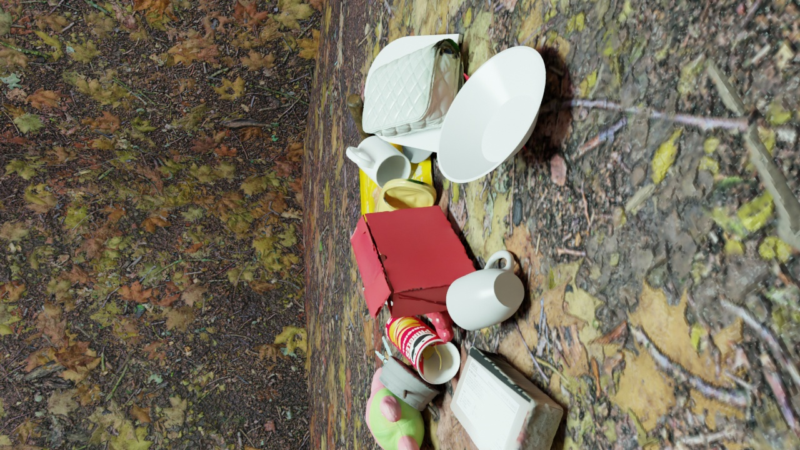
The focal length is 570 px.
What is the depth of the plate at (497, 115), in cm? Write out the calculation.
Edge pixels: (534, 48), (452, 182)
Actual span ≈ 18.4 cm
Span in the image = √((534 - 452)² + (182 - 48)²) = 157 px
Depth = focal length · actual span / span in the image = 570 · 18.4 / 157 = 66.8 cm
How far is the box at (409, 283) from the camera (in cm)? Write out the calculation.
Edge pixels: (367, 213), (367, 448)
Actual span ≈ 37.6 cm
Span in the image = 448 - 213 = 235 px
Depth = focal length · actual span / span in the image = 570 · 37.6 / 235 = 91.2 cm
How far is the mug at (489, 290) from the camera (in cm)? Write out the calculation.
Edge pixels: (447, 309), (515, 262)
Actual span ≈ 10.3 cm
Span in the image = √((515 - 447)² + (309 - 262)²) = 83 px
Depth = focal length · actual span / span in the image = 570 · 10.3 / 83 = 70.7 cm
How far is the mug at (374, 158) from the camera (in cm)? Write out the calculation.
Edge pixels: (365, 138), (408, 178)
Actual span ≈ 10.9 cm
Span in the image = √((408 - 365)² + (178 - 138)²) = 59 px
Depth = focal length · actual span / span in the image = 570 · 10.9 / 59 = 105.3 cm
